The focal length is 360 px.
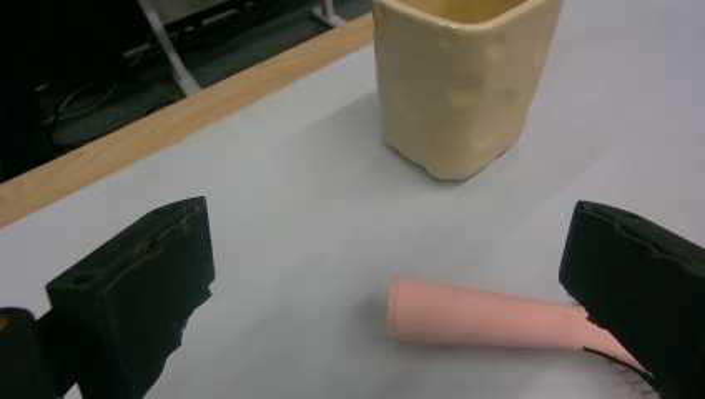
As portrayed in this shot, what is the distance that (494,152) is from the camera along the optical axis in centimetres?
24.2

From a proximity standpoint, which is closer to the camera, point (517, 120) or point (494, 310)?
point (494, 310)

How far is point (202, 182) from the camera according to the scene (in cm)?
28.0

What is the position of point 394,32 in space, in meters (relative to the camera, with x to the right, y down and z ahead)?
(0.023, -0.091, 0.195)

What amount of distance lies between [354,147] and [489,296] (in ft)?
0.518

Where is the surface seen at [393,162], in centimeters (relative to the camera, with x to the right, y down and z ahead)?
(3.0, -2.9, 27.1)

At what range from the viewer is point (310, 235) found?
237 millimetres

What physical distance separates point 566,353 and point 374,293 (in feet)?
0.326

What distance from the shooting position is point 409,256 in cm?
21.9

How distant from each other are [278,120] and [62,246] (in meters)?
0.186

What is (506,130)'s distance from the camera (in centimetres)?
23.2

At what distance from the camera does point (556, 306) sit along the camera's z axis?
16.8 cm

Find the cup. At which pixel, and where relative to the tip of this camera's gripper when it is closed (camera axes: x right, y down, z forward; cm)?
(458, 82), offset (4.5, -6.8, 7.2)

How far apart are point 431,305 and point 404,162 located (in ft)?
0.427

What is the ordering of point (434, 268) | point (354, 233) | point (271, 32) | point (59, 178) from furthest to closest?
point (271, 32) > point (59, 178) > point (354, 233) > point (434, 268)

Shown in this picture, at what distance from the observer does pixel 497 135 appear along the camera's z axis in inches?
9.03

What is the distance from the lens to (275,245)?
23.5 centimetres

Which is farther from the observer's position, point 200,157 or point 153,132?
point 153,132
